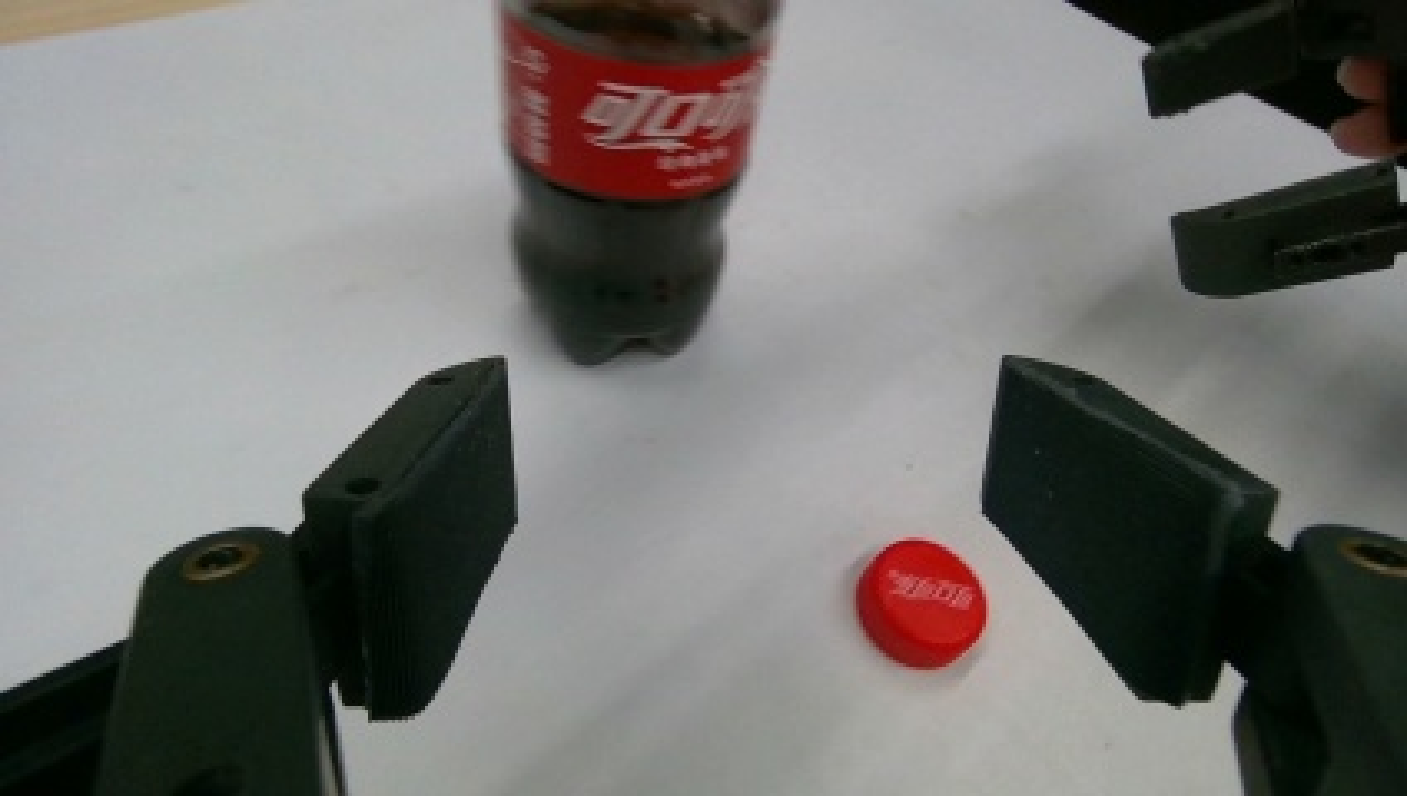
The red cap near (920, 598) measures 2.8 cm across.
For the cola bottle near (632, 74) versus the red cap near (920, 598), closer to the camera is the cola bottle.
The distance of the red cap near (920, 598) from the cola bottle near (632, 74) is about 13.5 cm.
